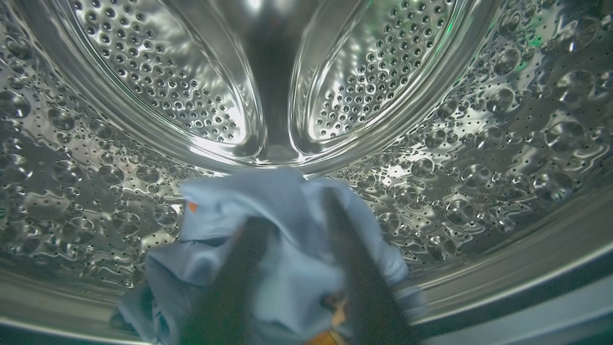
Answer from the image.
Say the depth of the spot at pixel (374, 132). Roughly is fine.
34 cm.
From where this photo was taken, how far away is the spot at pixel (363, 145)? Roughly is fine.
35 cm.
